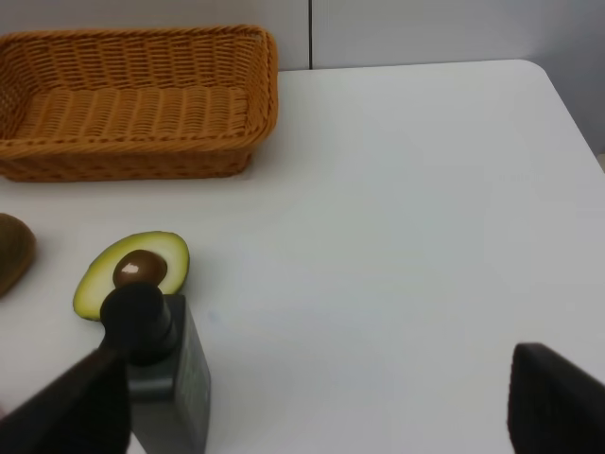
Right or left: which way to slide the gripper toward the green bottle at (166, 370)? The side of the gripper that the green bottle at (166, 370) is on is the left.
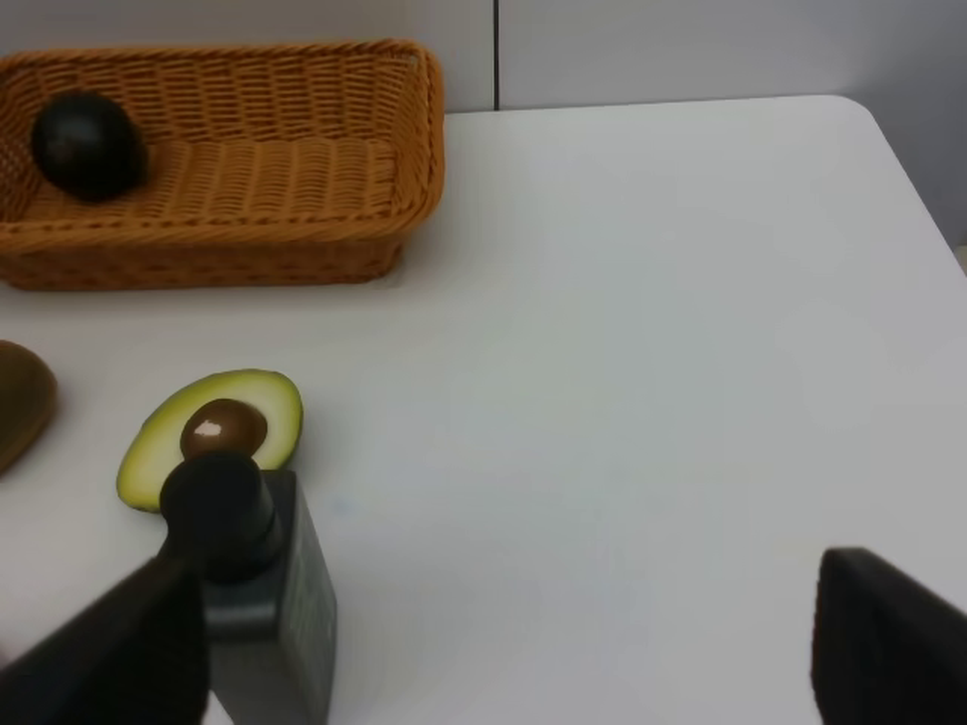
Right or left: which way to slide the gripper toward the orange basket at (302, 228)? The side of the gripper that the orange basket at (302, 228) is on is the left.
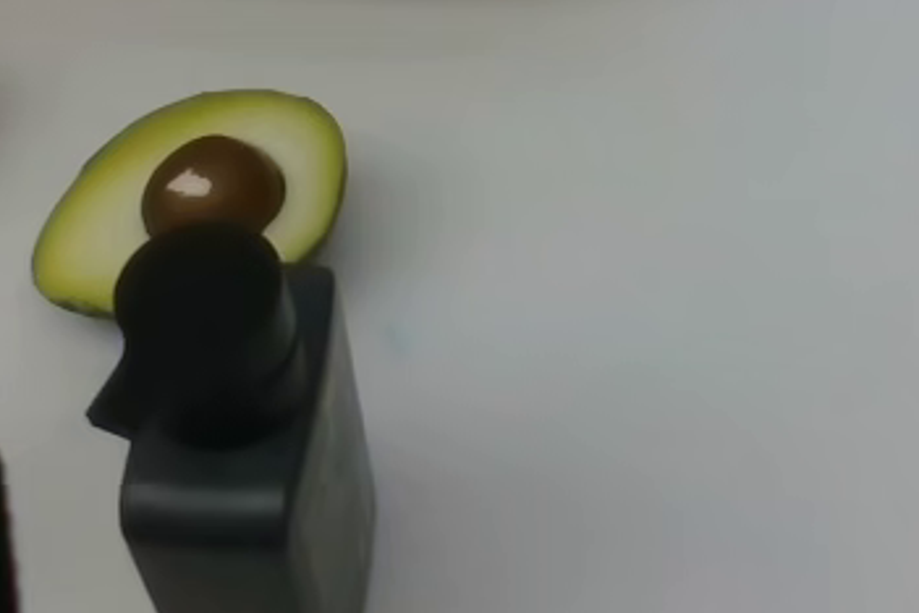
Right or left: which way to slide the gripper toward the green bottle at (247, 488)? The side of the gripper that the green bottle at (247, 488) is on is the left.
